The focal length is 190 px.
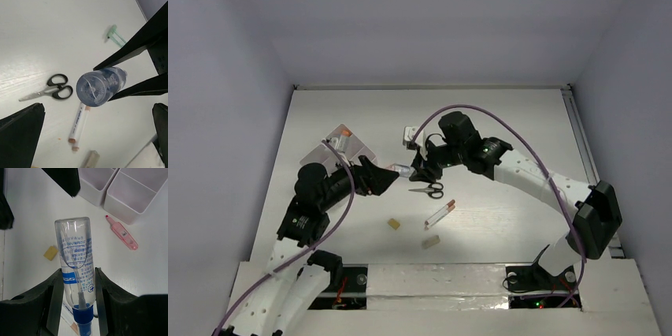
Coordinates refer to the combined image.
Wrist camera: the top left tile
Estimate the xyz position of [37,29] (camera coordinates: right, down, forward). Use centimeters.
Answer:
(-10.5, -12.4, 43.7)

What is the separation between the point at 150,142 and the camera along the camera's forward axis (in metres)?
0.522

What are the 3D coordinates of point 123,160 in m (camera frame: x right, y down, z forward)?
(0.095, 0.185, 0.445)

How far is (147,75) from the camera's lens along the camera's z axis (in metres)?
0.634

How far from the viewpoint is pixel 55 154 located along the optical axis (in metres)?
0.360

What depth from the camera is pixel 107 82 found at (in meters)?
0.168

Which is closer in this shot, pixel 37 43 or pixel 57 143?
pixel 57 143

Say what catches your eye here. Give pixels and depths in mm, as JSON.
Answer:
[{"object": "beige block", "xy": [88, 163], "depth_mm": 381}, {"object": "white pen", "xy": [78, 121], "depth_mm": 408}]

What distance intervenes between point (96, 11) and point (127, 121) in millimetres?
351

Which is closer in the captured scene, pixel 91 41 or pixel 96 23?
pixel 91 41

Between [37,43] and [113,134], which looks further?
[113,134]

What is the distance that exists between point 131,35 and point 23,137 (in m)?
0.615

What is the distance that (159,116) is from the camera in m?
0.131

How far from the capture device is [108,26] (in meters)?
0.596

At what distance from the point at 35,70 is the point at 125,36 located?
0.360 m

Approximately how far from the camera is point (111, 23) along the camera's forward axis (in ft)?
2.007

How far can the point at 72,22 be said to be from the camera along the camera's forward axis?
0.511 metres

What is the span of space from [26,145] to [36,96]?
0.262m
